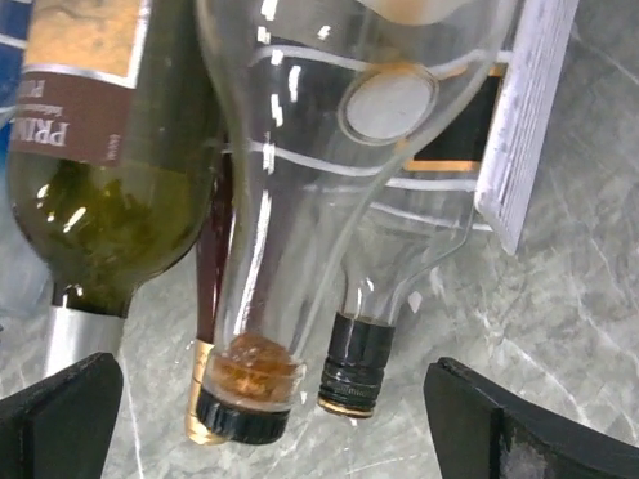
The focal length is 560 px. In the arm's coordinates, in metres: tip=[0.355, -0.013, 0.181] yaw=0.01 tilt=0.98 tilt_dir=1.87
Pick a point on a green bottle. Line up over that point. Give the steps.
Green bottle: pixel (104, 214)
Spot straight below the gripper: (294, 367)
Offset right in the image ≈ -0.068 m
Offset up in the image ≈ 0.050 m
Image right, in the arm's axes = (cos(yaw), sin(yaw)) = (cos(0.01), sin(0.01)) = (1.000, 0.010)
Image up, in the arm's axes = (-sin(yaw), cos(yaw)) = (-0.010, 1.000)
Move = offset right × image right + offset up × image up = -0.068 × (1.000, 0.010) + 0.050 × (-0.010, 1.000) = (-0.069, 0.049) m
Target = tip + move = (0.355, -0.013) + (-0.069, 0.049) = (0.286, 0.036) m
Length of the move = √((-0.069)² + 0.049²) = 0.085 m
Lined up before the move (within 0.02 m)? 0.085 ≥ 0.02, so no
